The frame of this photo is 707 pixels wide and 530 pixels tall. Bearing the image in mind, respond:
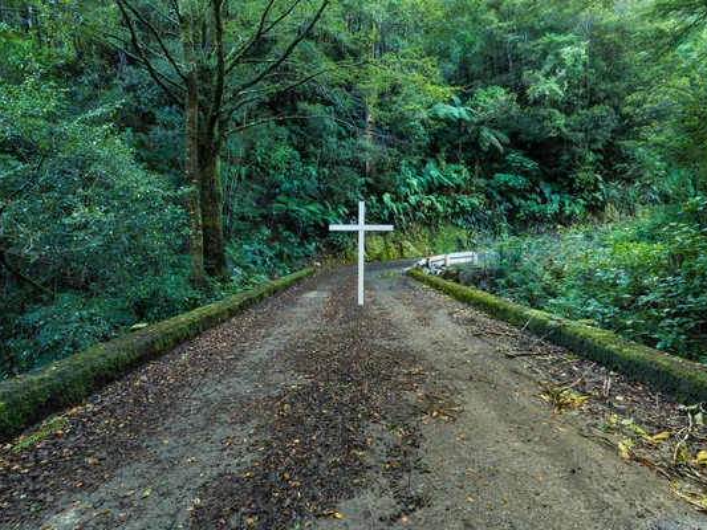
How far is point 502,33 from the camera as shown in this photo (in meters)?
20.3

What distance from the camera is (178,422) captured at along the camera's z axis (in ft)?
8.08

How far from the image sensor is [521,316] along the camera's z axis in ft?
15.3

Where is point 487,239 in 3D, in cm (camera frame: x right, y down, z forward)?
(729, -140, 2035)

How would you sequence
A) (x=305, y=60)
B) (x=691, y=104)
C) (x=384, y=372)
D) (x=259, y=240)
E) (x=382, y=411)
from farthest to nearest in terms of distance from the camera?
(x=259, y=240) → (x=305, y=60) → (x=691, y=104) → (x=384, y=372) → (x=382, y=411)

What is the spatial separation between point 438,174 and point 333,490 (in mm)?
19289

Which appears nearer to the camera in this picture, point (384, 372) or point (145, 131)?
point (384, 372)

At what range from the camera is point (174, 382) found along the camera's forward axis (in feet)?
10.5

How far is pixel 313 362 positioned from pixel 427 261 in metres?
9.62

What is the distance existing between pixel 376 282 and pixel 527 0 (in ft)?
21.8

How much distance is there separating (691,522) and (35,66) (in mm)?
6908

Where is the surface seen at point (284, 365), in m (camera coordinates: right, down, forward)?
(-0.65, 0.94, 3.53)

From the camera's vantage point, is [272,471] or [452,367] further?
[452,367]

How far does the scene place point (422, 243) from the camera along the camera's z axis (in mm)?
19916

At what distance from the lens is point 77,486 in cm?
182

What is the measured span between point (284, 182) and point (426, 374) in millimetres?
12593

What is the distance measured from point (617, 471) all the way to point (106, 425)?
2.97 metres

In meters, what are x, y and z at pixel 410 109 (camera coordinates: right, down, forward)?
(2.13, -5.81, 13.96)

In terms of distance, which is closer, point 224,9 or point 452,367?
point 452,367

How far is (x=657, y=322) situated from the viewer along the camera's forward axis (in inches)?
152

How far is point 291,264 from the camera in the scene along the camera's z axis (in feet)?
44.9

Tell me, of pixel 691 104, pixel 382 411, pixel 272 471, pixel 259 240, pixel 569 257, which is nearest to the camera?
pixel 272 471

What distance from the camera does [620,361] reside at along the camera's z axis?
307 cm
